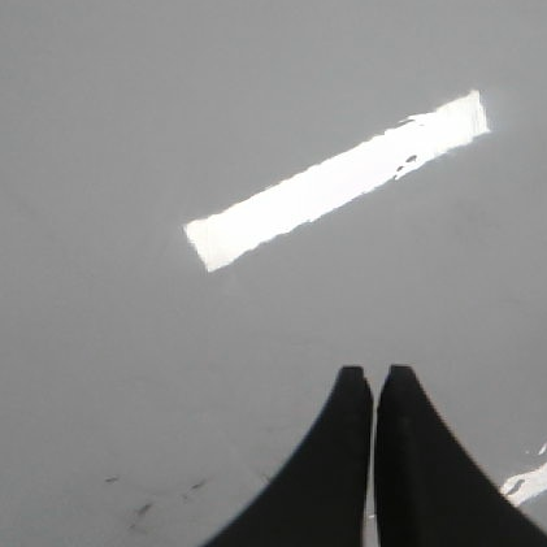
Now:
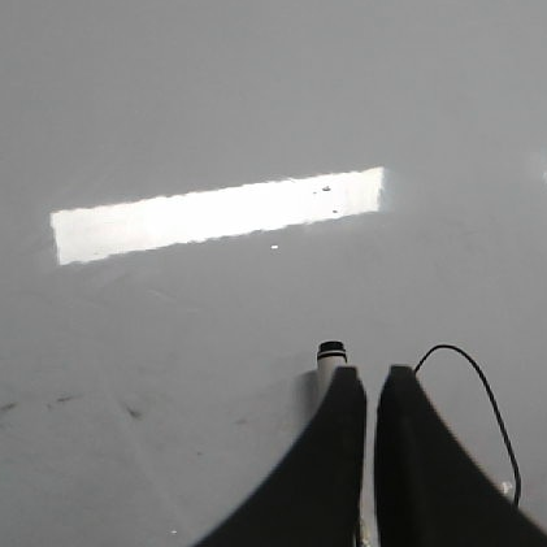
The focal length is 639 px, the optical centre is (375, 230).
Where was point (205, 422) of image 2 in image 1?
hidden
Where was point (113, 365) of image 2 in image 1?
[236, 436]
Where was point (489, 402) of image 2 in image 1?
out of view
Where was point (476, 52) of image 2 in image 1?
out of view
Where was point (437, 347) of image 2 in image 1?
out of view
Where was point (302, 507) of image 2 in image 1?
on the gripper
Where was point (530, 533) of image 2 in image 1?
on the gripper
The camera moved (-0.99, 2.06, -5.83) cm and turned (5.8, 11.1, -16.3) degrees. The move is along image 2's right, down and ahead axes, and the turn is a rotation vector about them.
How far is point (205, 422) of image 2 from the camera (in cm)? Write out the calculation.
In image 1: hidden, so can't triangulate
Depth ≈ 29.7 cm
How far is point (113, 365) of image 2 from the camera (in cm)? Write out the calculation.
In image 1: (236, 436)
Lens distortion: small
With the camera's turn undone = (236, 436) rotated by (-5.8, -11.1, 16.3) degrees = (22, 456)
Shift in x = 22 - 113 = -91 px
Pixels from centre = 22 - 375 = -353 px
Depth = (focal length · move right - pixels from centre · move ahead) / shift = (639 · (-0.99) - (-353) · (-5.83)) / (-91) = (-632.61 - 2057.99) / (-91) = -2690.6 / (-91) = 29.6 cm
